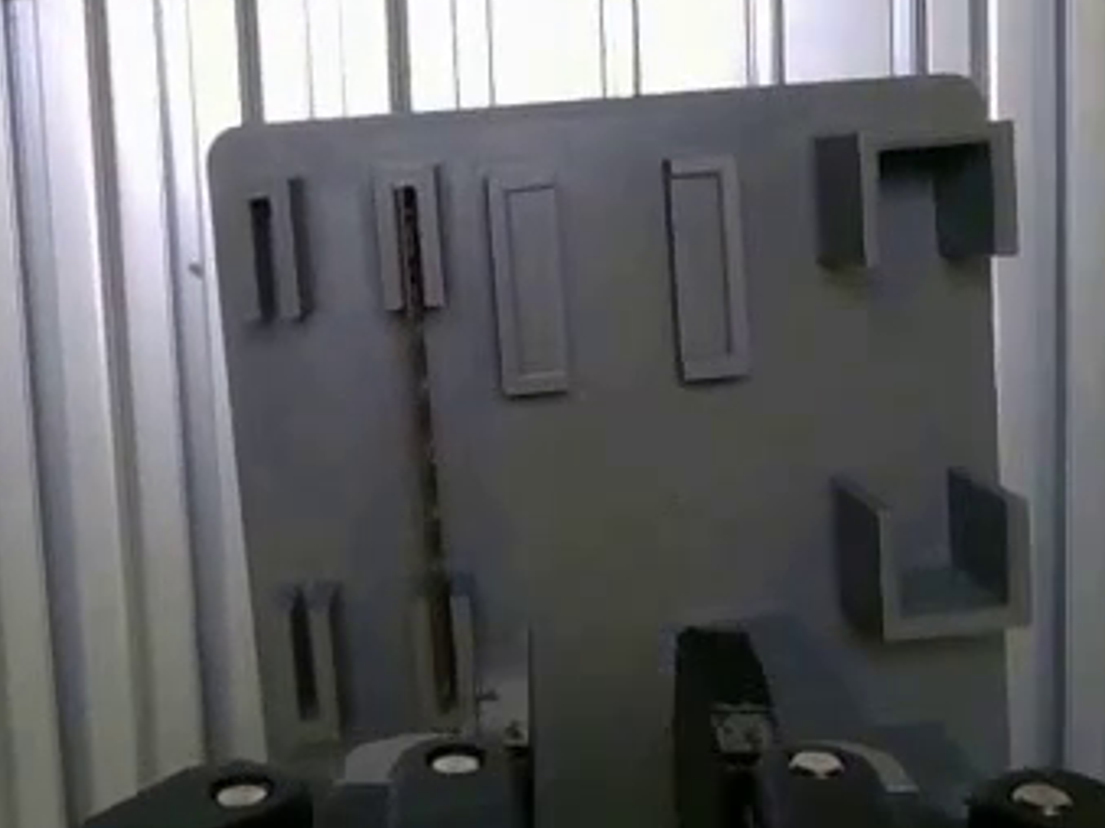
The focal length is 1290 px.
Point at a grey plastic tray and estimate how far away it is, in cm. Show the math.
Position in the image: (708, 334)
Edges: (246, 516), (994, 460)
Span in the image = sqrt((994 - 246)^2 + (516 - 460)^2) = 750 px
True span ≈ 20.3 cm
Distance from the camera = focal length * true span / span in the image = 1290 * 20.3 / 750 = 34.9 cm
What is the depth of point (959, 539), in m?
0.346
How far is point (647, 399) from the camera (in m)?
0.345
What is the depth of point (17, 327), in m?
0.344
